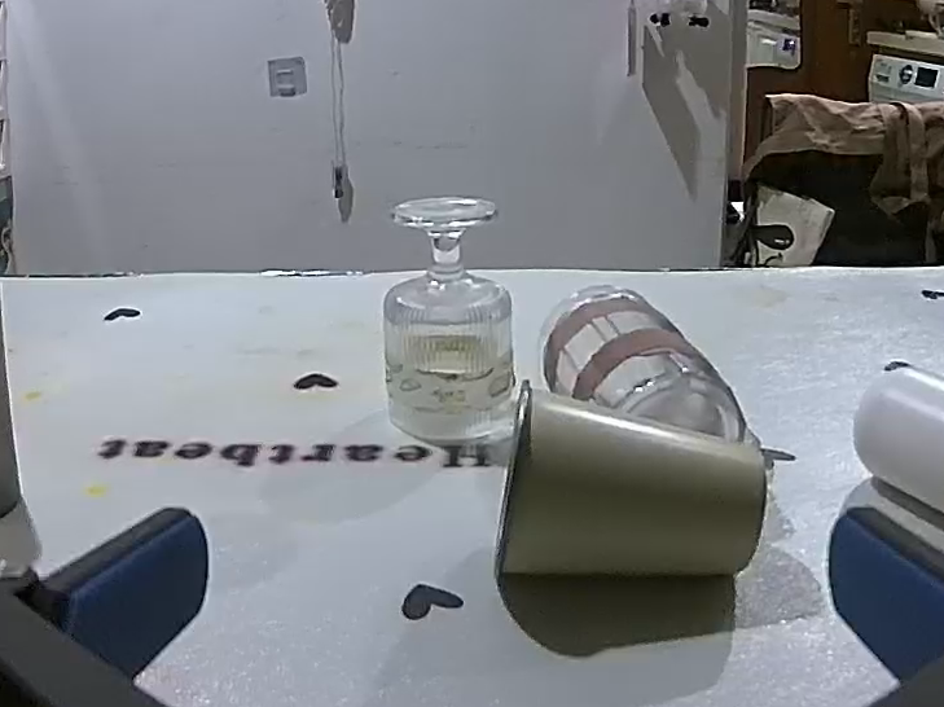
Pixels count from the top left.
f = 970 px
1. What's the minimum gripper opening that fits around the metal cup near (602, 491)?
Options: 13.3 cm | 28.0 cm | 6.3 cm | 58.8 cm
6.3 cm
2. distance from camera to the metal cup near (602, 491)?
Options: 18.9 cm | 10.0 cm | 68.1 cm | 35.9 cm
35.9 cm
